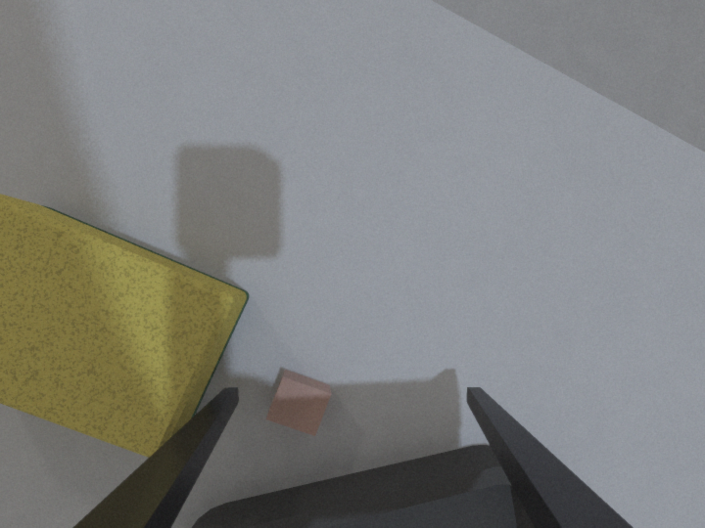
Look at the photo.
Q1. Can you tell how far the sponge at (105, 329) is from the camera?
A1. 11.6 centimeters

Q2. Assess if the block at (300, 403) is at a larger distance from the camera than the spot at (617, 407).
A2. no

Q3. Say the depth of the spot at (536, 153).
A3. 17.8 centimeters

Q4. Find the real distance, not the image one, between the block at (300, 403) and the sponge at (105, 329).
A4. 7.8 centimeters

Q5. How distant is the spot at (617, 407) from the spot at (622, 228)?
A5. 9.4 centimeters

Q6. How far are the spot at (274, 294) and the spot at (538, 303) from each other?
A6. 13.3 centimeters

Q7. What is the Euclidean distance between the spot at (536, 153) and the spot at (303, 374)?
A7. 16.3 centimeters

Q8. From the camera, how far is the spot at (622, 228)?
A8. 18.3 centimeters

